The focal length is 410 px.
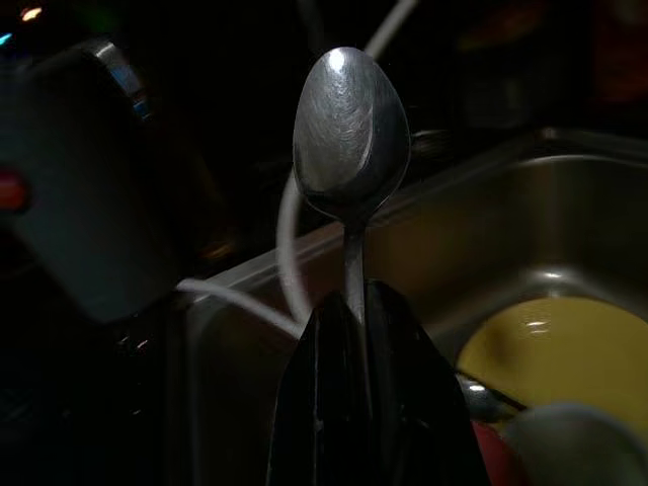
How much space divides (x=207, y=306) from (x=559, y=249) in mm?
399

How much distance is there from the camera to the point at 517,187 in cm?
43.3

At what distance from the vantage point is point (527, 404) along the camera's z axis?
363 millimetres

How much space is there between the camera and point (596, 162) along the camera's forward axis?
1.291 ft

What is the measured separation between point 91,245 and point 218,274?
0.121 meters

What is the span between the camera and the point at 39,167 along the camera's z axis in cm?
34.8

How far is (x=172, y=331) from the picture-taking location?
0.362 meters

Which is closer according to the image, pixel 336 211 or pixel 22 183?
pixel 336 211

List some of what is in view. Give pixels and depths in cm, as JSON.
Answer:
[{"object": "spoon", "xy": [349, 128], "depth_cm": 12.5}]

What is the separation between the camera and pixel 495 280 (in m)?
0.487

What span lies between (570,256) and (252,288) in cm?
36.8

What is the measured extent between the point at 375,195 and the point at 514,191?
364 mm

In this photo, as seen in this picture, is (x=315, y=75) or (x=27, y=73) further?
(x=27, y=73)

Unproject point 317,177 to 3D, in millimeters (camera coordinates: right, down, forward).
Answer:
(-1, -19, 131)

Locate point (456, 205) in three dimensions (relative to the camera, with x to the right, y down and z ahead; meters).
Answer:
(0.138, -0.034, 0.419)

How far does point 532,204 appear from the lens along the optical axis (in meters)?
0.446

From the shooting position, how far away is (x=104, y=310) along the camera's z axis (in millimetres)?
403

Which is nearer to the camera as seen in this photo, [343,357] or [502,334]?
[343,357]
